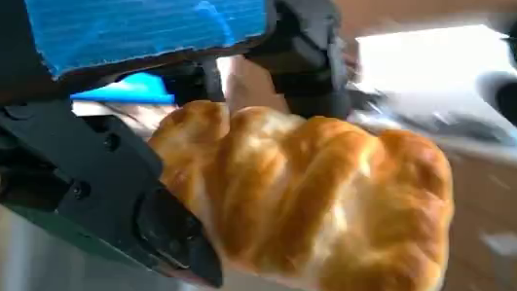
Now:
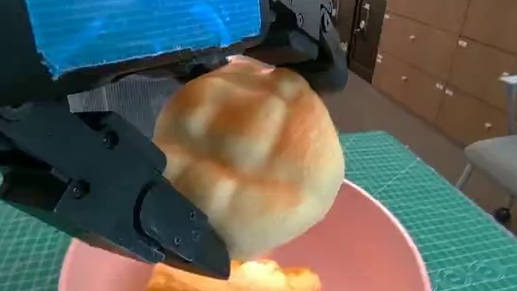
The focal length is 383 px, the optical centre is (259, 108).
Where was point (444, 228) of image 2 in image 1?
out of view
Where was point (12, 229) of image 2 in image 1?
out of view
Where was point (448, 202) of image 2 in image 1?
out of view
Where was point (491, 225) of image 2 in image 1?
out of view
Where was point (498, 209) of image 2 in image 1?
out of view
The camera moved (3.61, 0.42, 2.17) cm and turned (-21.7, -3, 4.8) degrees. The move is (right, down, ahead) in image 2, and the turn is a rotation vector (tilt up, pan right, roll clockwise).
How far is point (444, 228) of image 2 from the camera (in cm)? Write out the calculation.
Match in image 1: out of view, so can't triangulate
Depth by eye ≈ 37.8 cm
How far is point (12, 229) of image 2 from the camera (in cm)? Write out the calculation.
Match in image 1: out of view, so can't triangulate
Depth by eye ≈ 34.1 cm
